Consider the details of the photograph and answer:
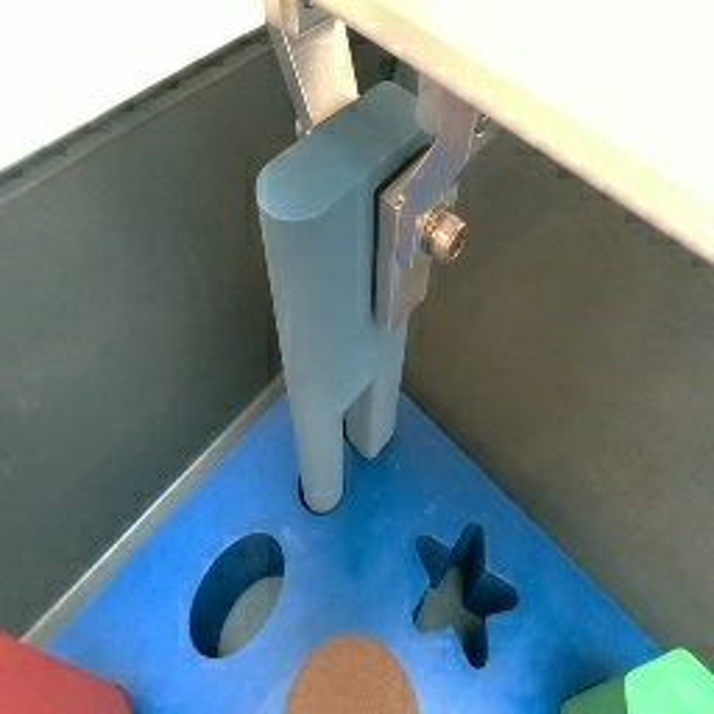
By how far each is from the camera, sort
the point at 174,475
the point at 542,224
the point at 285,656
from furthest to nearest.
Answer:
the point at 174,475 → the point at 542,224 → the point at 285,656

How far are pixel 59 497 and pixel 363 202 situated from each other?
0.201 m

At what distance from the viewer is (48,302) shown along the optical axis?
19.2 centimetres

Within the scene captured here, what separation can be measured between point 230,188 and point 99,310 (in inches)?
3.18

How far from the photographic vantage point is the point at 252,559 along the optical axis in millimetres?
213

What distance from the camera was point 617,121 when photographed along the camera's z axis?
6.0cm

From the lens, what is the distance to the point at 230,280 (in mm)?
252

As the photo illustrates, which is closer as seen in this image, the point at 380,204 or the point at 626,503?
the point at 380,204

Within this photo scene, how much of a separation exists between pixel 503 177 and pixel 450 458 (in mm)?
123

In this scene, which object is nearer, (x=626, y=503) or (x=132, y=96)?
(x=132, y=96)

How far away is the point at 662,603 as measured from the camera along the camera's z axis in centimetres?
20.9

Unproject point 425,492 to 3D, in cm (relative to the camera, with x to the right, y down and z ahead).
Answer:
(3.7, 4.9, 20.8)

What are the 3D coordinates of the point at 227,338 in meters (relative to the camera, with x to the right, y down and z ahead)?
(-0.073, -0.008, 0.262)

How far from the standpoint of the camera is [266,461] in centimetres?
21.6

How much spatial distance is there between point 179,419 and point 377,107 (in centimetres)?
18.7

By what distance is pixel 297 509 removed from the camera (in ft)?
0.671

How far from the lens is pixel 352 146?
11.7 cm

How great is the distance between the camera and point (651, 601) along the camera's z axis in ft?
0.693

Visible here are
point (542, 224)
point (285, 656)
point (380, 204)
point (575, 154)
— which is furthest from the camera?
point (542, 224)

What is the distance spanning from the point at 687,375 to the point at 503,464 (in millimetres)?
93

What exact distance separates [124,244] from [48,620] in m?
0.156

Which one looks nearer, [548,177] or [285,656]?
[285,656]

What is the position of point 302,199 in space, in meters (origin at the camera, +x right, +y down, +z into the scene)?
(-0.012, -0.030, 0.109)
